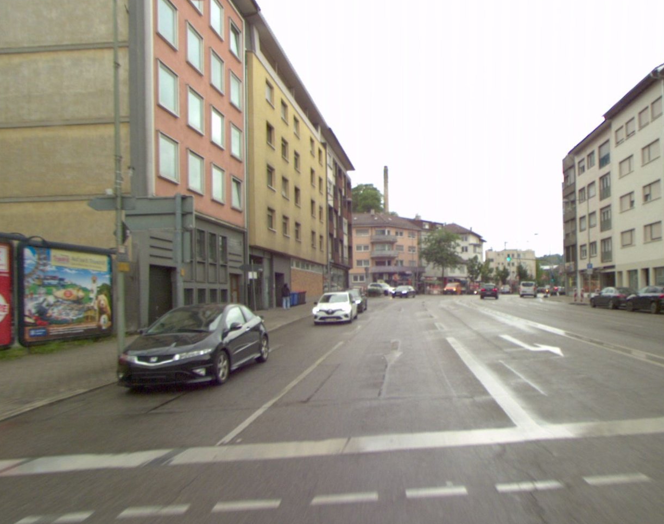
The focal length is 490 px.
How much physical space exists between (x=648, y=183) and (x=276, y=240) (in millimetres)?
27447

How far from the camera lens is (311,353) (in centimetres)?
1358

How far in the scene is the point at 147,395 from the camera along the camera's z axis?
9.04 m

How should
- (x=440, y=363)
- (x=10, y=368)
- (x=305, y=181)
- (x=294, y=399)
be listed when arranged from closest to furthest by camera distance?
(x=294, y=399)
(x=440, y=363)
(x=10, y=368)
(x=305, y=181)

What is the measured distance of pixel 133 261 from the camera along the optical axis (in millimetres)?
19273

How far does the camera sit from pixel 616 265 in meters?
40.4

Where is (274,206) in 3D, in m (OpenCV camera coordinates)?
(-3.42, -3.55, 33.35)

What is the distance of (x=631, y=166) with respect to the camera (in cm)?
3747

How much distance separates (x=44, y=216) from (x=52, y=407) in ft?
44.6

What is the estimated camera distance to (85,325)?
1610 cm

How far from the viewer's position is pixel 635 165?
120 feet

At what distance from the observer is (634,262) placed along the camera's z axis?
3641 centimetres

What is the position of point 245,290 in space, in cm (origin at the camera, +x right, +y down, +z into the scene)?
(-469, 169, 2904)

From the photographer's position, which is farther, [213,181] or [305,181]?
[305,181]

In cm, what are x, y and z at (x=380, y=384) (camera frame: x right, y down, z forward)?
(93, 220, 867)

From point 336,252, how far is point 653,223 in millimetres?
29845

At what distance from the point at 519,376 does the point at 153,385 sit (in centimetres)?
621

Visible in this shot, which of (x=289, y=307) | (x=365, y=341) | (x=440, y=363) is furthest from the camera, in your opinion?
(x=289, y=307)

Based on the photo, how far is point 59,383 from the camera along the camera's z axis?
10798mm

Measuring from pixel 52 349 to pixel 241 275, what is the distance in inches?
583

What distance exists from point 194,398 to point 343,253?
164 ft

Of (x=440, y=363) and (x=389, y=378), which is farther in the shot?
(x=440, y=363)

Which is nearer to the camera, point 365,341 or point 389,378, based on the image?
point 389,378
